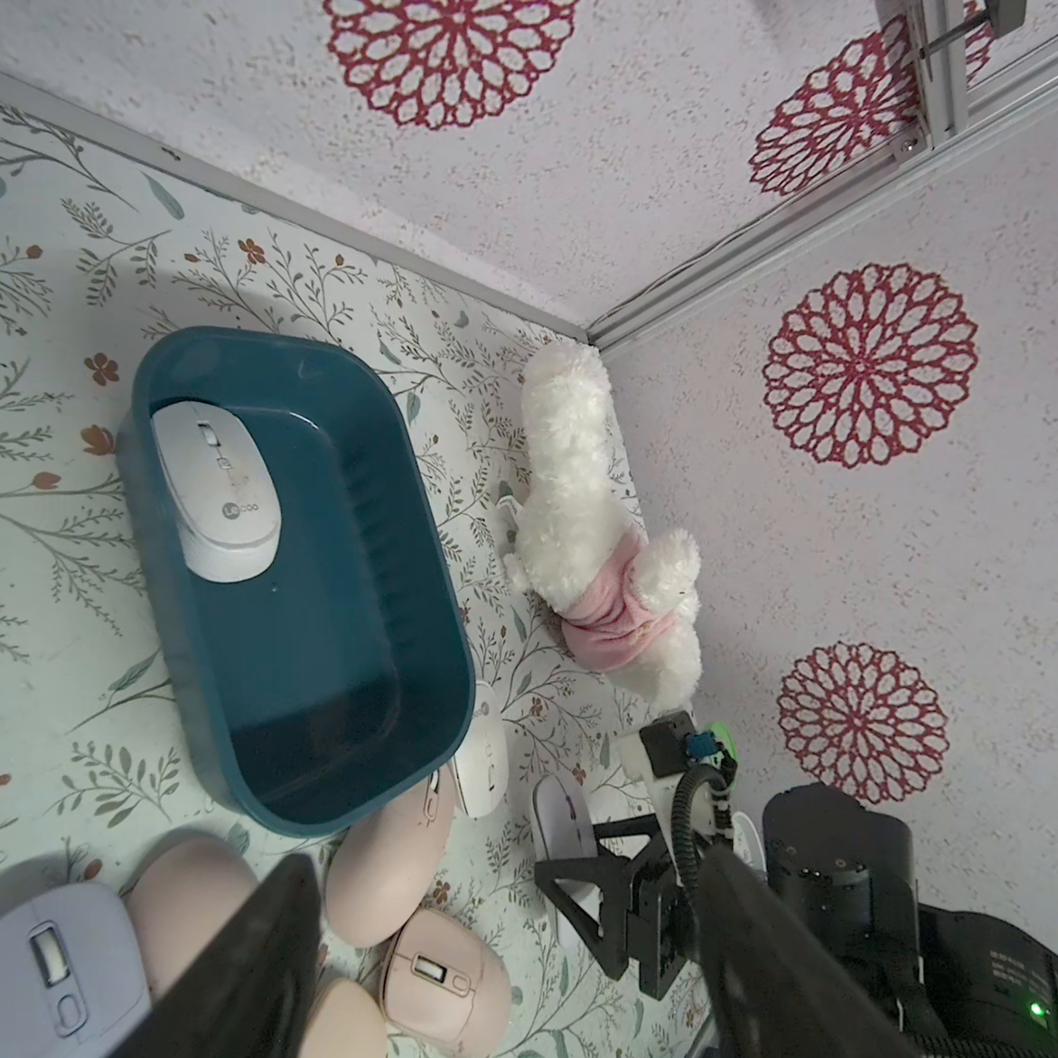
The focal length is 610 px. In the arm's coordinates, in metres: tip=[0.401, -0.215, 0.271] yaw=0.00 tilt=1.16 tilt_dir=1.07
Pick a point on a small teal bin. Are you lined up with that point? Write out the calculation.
Small teal bin: pixel (316, 657)
Where the gripper would land, going straight down: (52, 868)
Gap right in the picture ≈ 0.103 m
Gap up in the picture ≈ 0.106 m
Picture right, in the arm's axes = (cos(yaw), sin(yaw)) = (cos(0.00), sin(0.00)) = (1.000, 0.000)
Picture up, in the arm's axes = (-sin(yaw), cos(yaw)) = (0.000, 1.000)
Move = gap right × picture right + gap up × picture up = 0.103 × (1.000, 0.000) + 0.106 × (0.000, 1.000) = (0.103, 0.106) m
Goal = tip + move = (0.401, -0.215) + (0.103, 0.106) = (0.504, -0.109) m
Distance to move = √(0.103² + 0.106²) = 0.148 m
Lined up (within 0.02 m)? 0.148 ≥ 0.02, so no
